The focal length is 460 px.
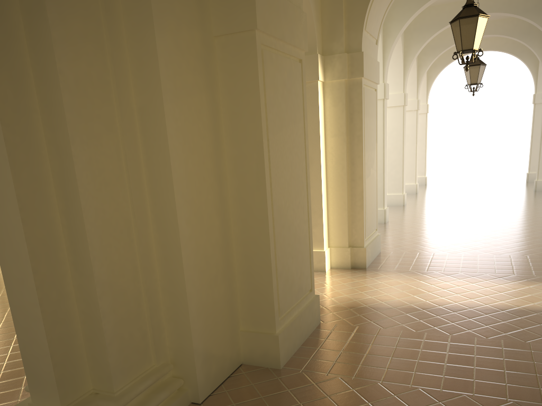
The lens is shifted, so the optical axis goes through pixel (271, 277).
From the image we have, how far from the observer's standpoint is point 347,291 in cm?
796

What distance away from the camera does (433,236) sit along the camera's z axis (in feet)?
38.9

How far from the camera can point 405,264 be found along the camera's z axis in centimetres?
943

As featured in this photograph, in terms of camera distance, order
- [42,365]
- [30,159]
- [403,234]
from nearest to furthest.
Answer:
1. [30,159]
2. [42,365]
3. [403,234]

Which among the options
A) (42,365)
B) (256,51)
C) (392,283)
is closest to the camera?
(42,365)

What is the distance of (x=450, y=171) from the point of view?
106 feet

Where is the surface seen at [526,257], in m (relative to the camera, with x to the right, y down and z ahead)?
(5.13, -0.40, 9.32)

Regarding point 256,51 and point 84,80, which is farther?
point 256,51

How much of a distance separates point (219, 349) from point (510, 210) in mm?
13090

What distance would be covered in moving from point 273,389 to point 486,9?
1548 centimetres

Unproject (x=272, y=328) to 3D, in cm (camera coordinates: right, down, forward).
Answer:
(2, 59, 530)

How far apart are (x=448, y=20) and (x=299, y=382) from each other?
1513cm

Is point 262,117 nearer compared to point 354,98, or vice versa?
point 262,117

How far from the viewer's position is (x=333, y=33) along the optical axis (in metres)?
8.28

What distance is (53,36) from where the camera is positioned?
3.30m

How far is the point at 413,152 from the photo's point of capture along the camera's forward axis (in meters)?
20.4

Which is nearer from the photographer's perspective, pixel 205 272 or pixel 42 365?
pixel 42 365

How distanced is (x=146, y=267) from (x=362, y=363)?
2684 mm

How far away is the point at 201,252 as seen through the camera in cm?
460

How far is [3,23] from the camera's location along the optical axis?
10.6ft

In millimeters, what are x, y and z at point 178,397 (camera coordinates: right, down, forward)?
(-915, 1194, 4592)

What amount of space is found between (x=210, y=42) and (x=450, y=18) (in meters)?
14.0

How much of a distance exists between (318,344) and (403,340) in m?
1.08
